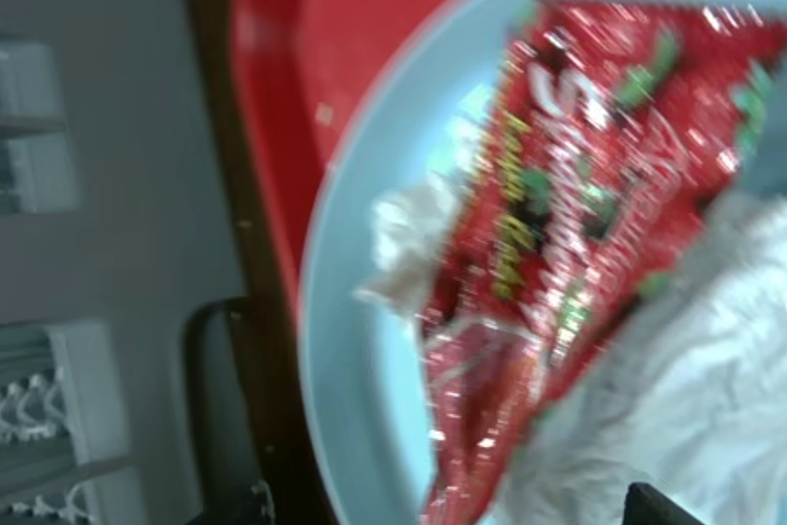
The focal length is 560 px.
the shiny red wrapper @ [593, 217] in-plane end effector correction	2.8 cm to the right and 4.1 cm up
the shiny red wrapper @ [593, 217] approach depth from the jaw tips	3.4 cm
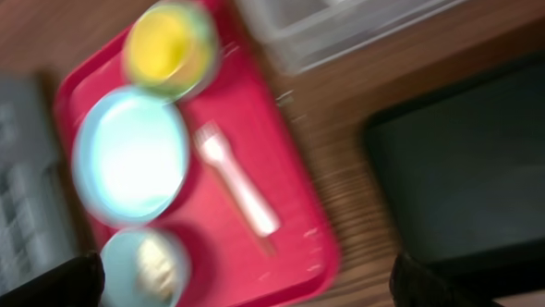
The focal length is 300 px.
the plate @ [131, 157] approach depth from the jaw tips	30.9 cm
